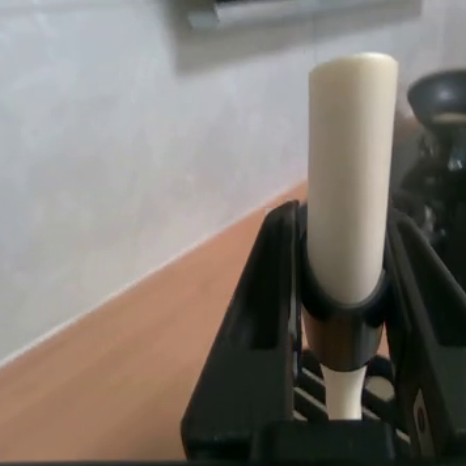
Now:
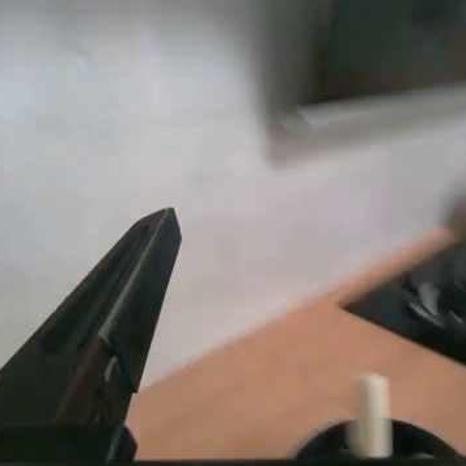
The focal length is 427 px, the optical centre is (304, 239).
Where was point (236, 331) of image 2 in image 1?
[154, 264]
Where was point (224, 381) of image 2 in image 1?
[145, 319]
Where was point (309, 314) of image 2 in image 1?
[234, 239]
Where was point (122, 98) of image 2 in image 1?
out of view
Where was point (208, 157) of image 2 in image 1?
[96, 57]
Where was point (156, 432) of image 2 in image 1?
[70, 384]
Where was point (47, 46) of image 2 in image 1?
out of view
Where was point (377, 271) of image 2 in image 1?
[303, 189]
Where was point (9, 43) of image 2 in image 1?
out of view
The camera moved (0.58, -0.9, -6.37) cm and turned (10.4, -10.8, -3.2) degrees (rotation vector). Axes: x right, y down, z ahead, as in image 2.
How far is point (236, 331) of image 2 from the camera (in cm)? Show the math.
Match in image 1: (154, 264)
Lens distortion: small
Corrected for the turn = (154, 264) rotated by (-10.4, 10.8, 3.2) degrees = (234, 334)
Parallax in y = 334 − 331 = 3 px, too small to triangulate
Depth ≈ 80.3 cm
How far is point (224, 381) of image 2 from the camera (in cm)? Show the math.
Match in image 1: (145, 319)
Lens distortion: small
Corrected for the turn = (145, 319) rotated by (-10.4, 10.8, 3.2) degrees = (220, 390)
Parallax in y = 390 − 381 = 9 px, too small to triangulate
Depth ≈ 67.4 cm
